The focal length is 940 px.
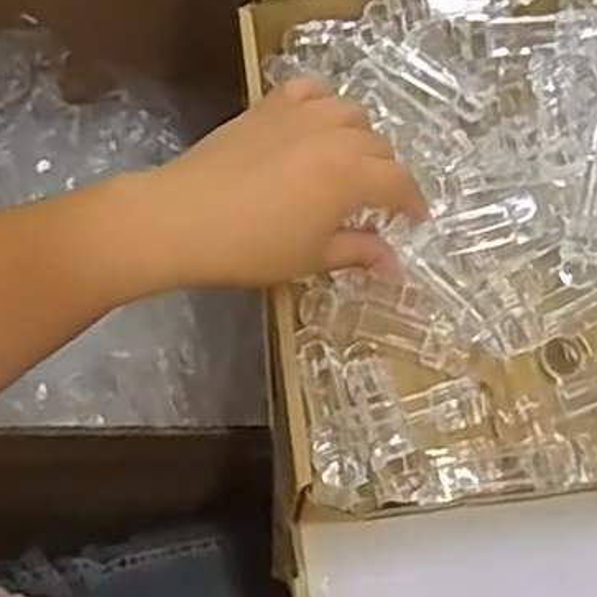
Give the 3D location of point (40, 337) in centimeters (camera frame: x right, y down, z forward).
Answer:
(-10.9, 1.6, 40.1)

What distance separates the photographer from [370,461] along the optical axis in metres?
0.435

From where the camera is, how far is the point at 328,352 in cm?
45.8

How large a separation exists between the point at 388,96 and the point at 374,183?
12.4cm

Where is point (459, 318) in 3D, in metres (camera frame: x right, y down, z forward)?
(0.081, 0.010, 0.471)

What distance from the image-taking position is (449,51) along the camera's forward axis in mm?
507

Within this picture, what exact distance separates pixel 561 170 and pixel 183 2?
1.490 ft

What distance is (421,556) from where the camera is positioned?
44.0 centimetres

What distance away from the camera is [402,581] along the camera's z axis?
43.6cm

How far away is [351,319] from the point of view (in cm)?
46.7

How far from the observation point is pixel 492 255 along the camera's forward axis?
1.594 feet

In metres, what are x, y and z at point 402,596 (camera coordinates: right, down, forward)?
(0.047, 0.135, 0.434)

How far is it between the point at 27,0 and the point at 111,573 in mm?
491

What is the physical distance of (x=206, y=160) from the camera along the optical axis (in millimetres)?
391

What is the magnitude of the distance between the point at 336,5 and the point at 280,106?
0.408 ft

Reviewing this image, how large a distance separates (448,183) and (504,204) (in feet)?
0.099

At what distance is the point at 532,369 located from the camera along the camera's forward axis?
1.535ft

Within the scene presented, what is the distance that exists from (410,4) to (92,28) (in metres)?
0.433
